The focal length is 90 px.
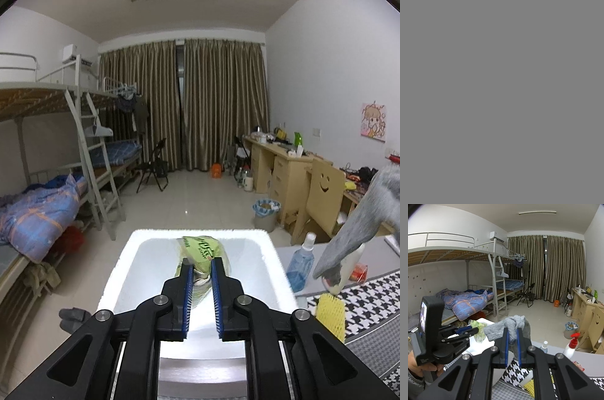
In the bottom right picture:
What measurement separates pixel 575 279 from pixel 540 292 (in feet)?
5.249

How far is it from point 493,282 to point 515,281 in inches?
71.78

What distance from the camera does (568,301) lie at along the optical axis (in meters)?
2.508

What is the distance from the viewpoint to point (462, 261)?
2.171m

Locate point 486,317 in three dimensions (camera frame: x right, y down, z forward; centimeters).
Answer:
(-48.7, 39.0, 223.8)

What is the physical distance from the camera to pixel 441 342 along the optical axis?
130mm

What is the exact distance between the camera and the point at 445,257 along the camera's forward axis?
1537 mm

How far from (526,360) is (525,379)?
0.991 feet

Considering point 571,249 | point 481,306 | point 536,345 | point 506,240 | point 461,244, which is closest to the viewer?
point 536,345

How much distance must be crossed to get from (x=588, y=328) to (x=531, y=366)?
1.483 meters

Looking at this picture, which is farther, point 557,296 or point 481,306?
point 557,296

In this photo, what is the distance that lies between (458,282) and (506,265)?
244.8 cm

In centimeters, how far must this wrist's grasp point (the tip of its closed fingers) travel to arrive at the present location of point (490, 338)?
3.8

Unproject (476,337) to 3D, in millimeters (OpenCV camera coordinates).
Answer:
(-85, 98, 237)

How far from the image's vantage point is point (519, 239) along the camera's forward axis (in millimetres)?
3386

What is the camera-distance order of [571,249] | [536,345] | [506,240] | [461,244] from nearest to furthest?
[536,345], [461,244], [571,249], [506,240]

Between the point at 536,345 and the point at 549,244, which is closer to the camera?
the point at 536,345

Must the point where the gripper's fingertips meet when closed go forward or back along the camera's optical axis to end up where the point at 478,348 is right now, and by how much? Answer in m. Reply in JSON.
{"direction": "forward", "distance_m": 0.231}

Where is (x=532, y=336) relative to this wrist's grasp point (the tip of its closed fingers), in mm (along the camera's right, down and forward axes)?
(481, 596, 1441)

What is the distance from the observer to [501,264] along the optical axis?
2.037m

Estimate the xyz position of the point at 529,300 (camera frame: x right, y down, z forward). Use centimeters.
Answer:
(87.9, -6.4, 345.0)

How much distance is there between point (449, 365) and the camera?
10.95 inches

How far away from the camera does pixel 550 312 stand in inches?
100.60

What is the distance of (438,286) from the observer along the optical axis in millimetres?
1707

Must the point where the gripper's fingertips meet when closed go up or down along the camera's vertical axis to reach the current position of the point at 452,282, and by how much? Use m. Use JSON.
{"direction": "up", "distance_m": 0.556}

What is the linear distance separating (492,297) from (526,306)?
136.0cm

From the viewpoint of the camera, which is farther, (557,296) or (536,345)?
(557,296)
